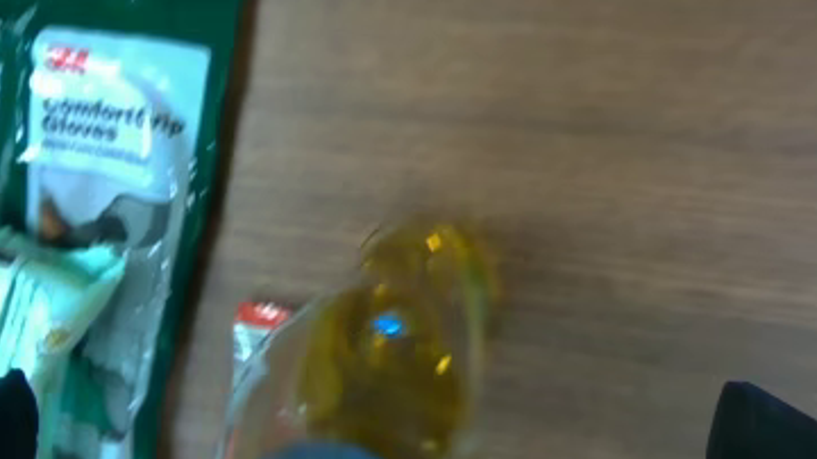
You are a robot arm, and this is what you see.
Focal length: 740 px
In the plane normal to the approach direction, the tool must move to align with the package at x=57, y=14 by 4.3 inches to the left and 0.3 inches up.
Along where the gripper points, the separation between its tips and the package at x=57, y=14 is 6.8 inches.
